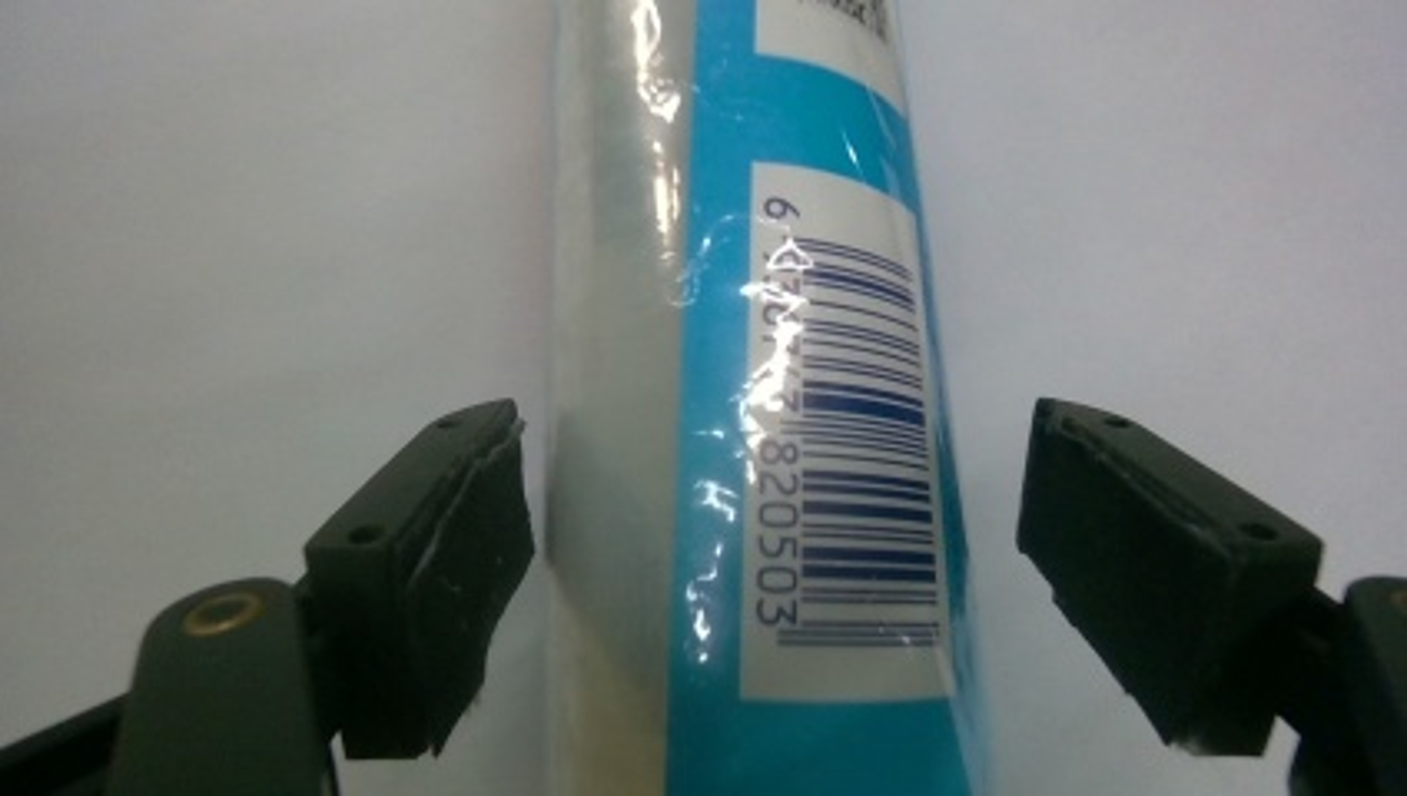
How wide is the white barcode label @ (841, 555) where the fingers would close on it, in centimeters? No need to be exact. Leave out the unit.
2
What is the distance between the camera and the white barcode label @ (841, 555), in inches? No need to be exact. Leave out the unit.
3
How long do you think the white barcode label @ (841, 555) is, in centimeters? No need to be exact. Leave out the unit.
7
